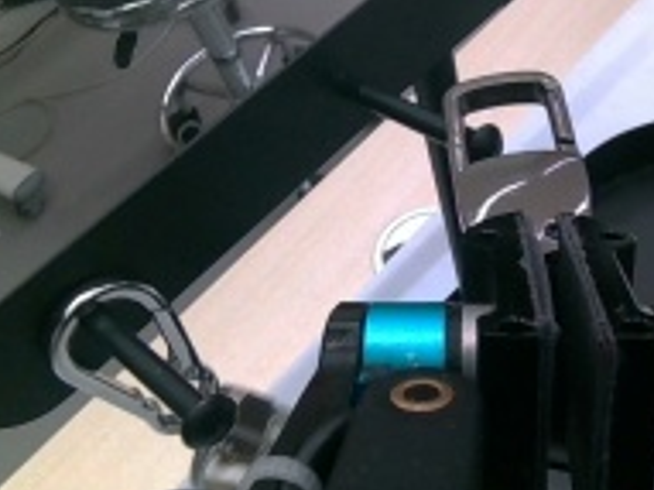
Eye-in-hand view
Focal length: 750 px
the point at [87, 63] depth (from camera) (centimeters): 175
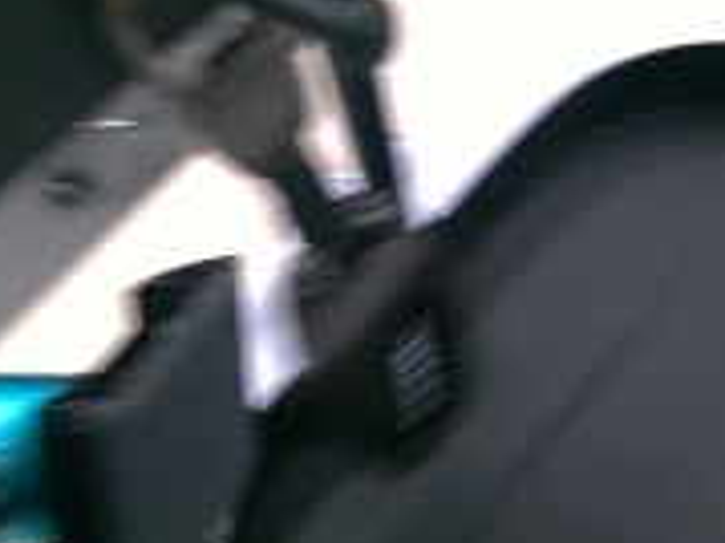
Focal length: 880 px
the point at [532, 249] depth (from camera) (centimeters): 29
